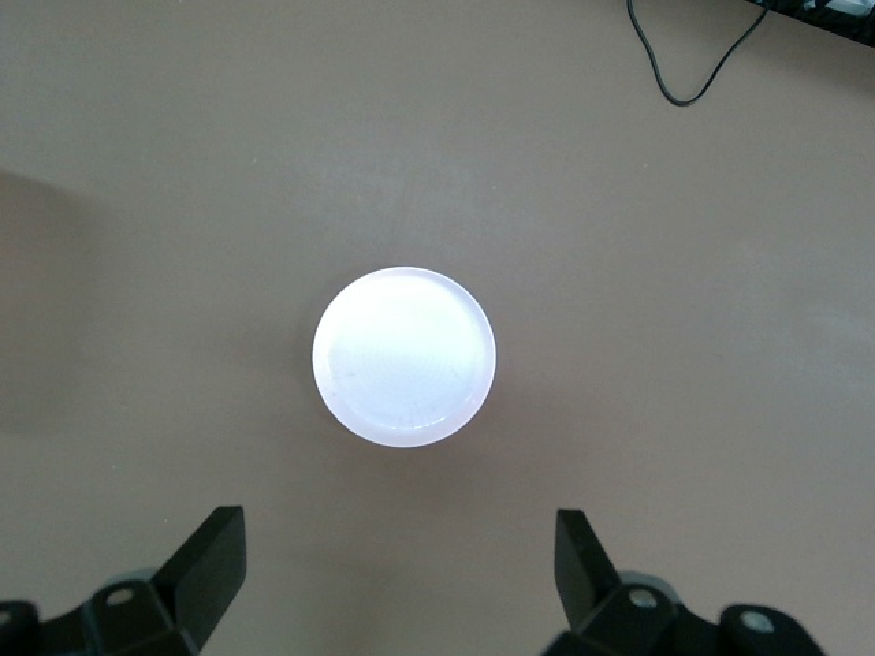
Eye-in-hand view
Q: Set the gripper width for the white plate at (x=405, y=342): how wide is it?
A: The width of the white plate at (x=405, y=342) is 18.4 cm.
